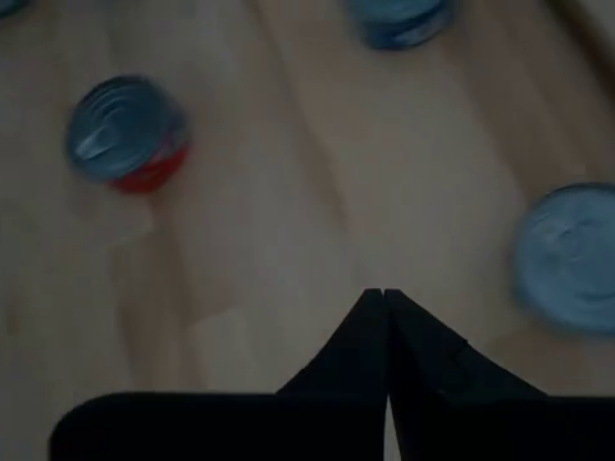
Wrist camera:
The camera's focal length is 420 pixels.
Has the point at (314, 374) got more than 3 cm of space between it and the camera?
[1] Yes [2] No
[1]
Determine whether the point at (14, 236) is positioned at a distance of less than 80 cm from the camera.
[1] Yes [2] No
[1]
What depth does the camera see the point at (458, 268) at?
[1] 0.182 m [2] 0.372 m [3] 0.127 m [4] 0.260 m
[4]
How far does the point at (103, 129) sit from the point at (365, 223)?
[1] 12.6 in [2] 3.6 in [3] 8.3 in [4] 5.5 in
[3]
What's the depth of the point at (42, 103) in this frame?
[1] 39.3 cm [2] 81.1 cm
[1]
